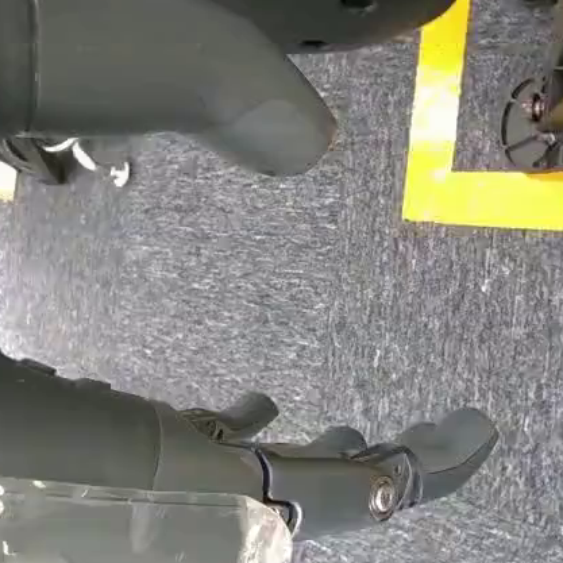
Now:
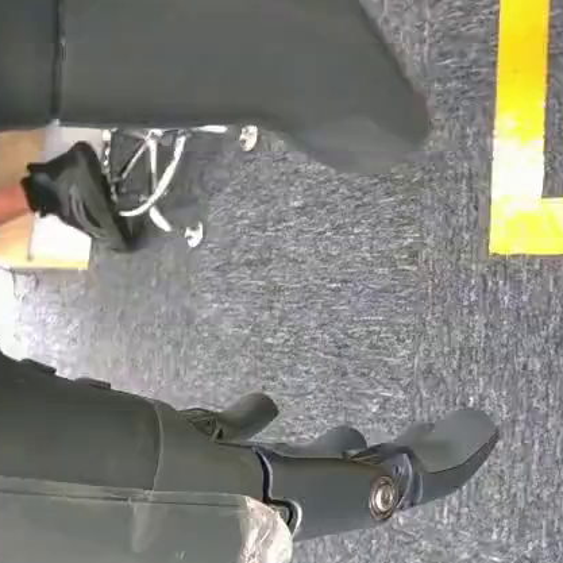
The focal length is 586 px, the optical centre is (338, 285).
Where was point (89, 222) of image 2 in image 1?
[14, 155]
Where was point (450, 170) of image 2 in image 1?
[371, 135]
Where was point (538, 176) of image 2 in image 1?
[449, 149]
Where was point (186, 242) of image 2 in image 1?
[113, 182]
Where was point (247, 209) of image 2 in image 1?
[177, 154]
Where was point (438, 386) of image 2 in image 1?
[349, 339]
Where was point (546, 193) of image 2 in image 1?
[455, 167]
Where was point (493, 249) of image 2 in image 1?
[405, 215]
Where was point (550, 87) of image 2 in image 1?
[466, 64]
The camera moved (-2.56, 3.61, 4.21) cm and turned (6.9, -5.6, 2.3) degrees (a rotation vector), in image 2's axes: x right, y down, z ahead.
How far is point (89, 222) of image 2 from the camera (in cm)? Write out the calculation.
Match in image 1: (14, 155)
Lens distortion: small
Without the rotation = (14, 155) rotated by (-6.9, 5.6, -2.3) degrees = (87, 243)
Shift in y = 243 − 222 = 21 px
Pixels from centre = 243 − 285 = -42 px
Depth = (focal length × move down − pixels from centre × move ahead) ÷ shift = (586 × 3.61 − (-42) × 4.21) ÷ 21 = (2115.46 − (-176.82)) ÷ 21 = 2292.28 ÷ 21 = 109.2 cm
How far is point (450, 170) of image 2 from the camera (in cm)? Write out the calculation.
Match in image 1: (371, 135)
Lens distortion: small
Without the rotation = (371, 135) rotated by (-6.9, 5.6, -2.3) degrees = (423, 205)
Shift in y = 205 − 170 = 35 px
Pixels from centre = 205 − 285 = -80 px
Depth = (focal length × move down − pixels from centre × move ahead) ÷ shift = (586 × 3.61 − (-80) × 4.21) ÷ 35 = (2115.46 − (-336.8)) ÷ 35 = 2452.26 ÷ 35 = 70.1 cm
